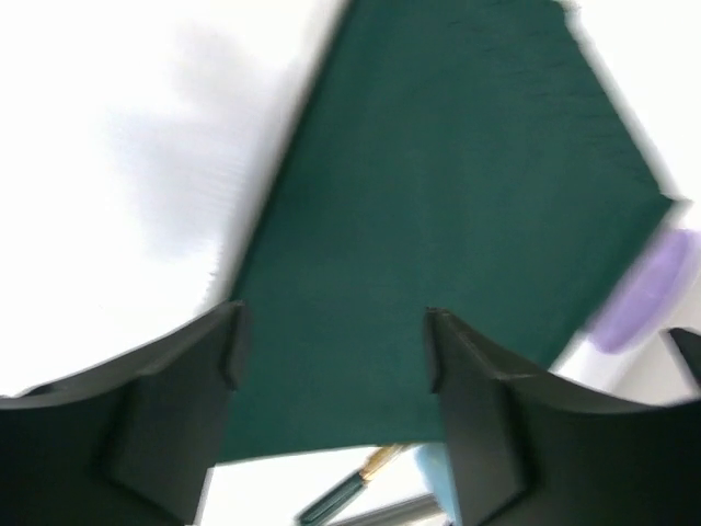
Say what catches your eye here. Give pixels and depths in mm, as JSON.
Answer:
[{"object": "placemat", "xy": [460, 164], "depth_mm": 297}]

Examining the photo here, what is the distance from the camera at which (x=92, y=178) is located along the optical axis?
0.19 meters

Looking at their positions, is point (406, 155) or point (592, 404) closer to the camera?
point (592, 404)

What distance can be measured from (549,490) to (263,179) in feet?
0.67

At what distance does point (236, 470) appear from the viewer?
34.9 centimetres

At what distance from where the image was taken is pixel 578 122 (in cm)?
34.4

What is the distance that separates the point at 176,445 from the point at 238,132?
0.16 m

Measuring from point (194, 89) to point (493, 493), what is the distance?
196 millimetres

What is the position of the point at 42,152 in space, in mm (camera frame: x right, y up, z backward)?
(-130, 48, -179)

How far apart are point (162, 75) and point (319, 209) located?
10.6 cm

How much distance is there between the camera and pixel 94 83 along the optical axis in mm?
176

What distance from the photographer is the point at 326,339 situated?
1.019ft

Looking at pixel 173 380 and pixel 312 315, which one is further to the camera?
pixel 312 315

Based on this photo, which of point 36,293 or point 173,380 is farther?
point 36,293

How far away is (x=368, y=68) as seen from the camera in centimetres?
22.9

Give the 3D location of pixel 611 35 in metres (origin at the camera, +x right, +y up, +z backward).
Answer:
(0.196, 0.174, -0.319)

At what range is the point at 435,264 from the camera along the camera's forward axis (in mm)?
334

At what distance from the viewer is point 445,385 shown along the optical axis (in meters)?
0.13
